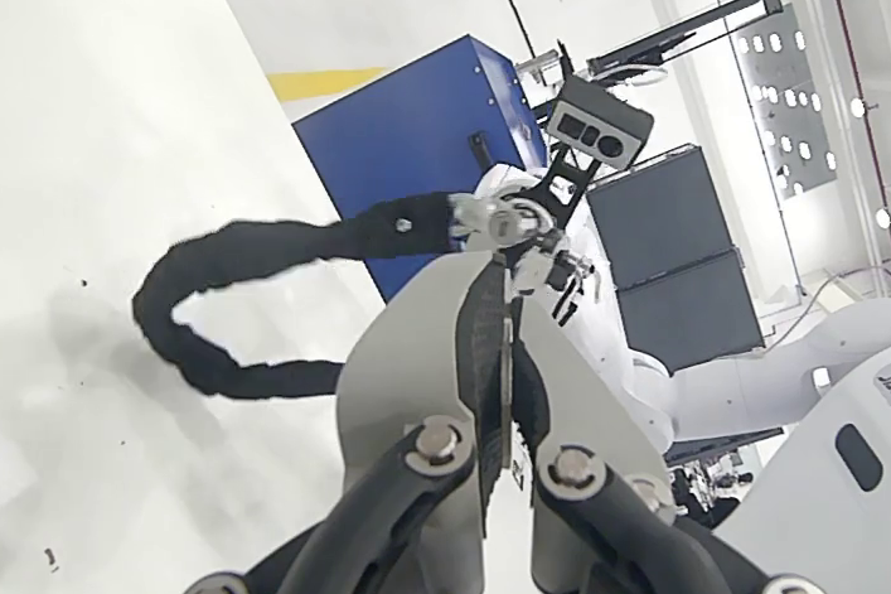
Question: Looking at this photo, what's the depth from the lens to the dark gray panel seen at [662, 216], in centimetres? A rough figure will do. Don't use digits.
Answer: Three hundred ninety-five centimetres.

